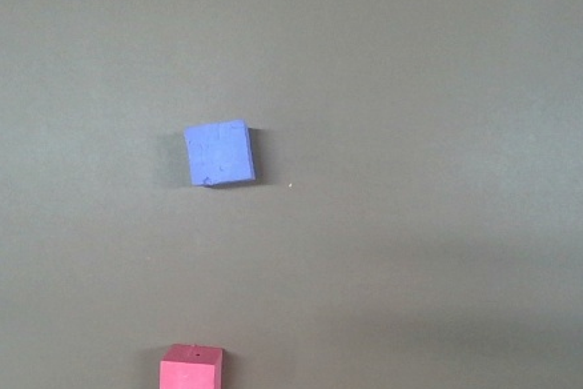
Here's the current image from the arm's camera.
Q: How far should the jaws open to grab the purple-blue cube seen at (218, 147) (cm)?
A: 6.2 centimeters
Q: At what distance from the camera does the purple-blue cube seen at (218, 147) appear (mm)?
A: 523 millimeters
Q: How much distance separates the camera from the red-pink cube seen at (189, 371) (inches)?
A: 22.1 inches
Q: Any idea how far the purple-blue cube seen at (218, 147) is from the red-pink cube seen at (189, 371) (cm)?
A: 24.0 centimeters
